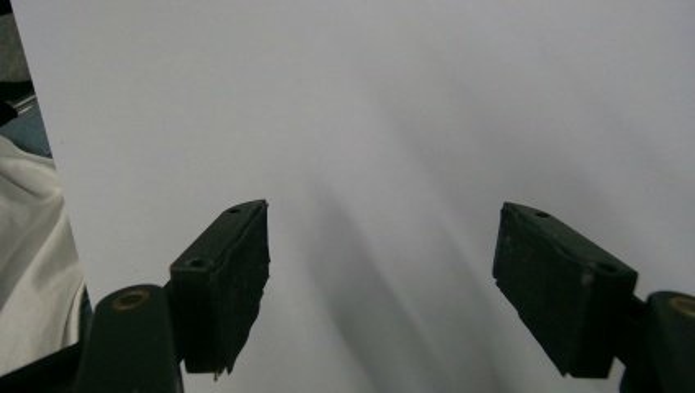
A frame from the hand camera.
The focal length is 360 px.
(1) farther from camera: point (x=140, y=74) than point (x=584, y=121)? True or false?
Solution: True.
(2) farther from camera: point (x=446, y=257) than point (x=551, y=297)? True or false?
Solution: True.
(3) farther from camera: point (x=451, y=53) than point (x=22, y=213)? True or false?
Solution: False.
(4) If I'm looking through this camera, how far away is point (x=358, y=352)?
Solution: 4.7 inches.
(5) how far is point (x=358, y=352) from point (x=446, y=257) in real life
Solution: 1.7 inches.
